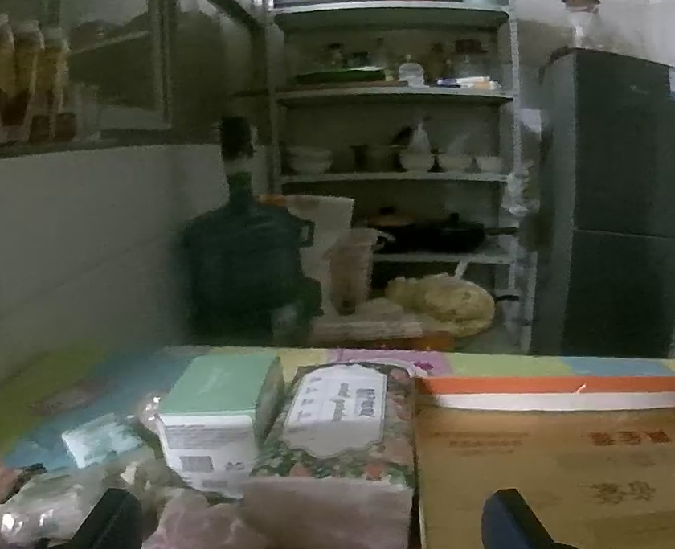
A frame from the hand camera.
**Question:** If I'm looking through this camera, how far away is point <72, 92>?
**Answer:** Maybe 64cm.

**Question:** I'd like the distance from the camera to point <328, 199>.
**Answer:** Its depth is about 143cm.

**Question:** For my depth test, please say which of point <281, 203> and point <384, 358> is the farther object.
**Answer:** Point <281, 203>, I'd say.

